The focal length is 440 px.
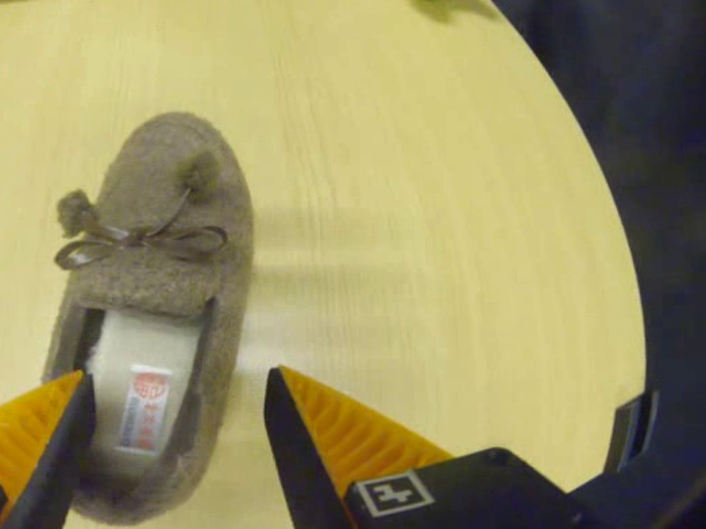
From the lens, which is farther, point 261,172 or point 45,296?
point 261,172

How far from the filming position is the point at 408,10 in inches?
17.22

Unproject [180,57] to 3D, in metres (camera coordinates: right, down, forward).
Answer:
(-0.136, -0.203, 0.308)

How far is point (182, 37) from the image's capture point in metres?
0.32

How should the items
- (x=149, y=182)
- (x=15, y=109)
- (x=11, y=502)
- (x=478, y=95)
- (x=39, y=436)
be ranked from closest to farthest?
1. (x=11, y=502)
2. (x=39, y=436)
3. (x=149, y=182)
4. (x=15, y=109)
5. (x=478, y=95)

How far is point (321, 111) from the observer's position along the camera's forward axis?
1.090 ft

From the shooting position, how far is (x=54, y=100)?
25.2cm

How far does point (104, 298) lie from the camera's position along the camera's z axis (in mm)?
175

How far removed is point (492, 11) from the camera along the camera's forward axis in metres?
0.52

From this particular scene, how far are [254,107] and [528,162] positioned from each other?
275 millimetres

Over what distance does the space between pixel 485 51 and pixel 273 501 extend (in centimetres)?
53.7

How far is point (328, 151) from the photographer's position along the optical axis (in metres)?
0.32

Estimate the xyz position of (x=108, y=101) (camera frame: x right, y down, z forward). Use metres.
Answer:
(-0.178, -0.142, 0.268)

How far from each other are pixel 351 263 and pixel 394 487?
0.21 metres

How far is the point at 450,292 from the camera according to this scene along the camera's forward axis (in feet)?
1.03

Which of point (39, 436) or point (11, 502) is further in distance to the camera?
point (39, 436)

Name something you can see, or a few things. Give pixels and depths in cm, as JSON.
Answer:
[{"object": "wooden table", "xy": [435, 158], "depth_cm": 35.5}]

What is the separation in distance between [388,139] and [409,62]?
127mm
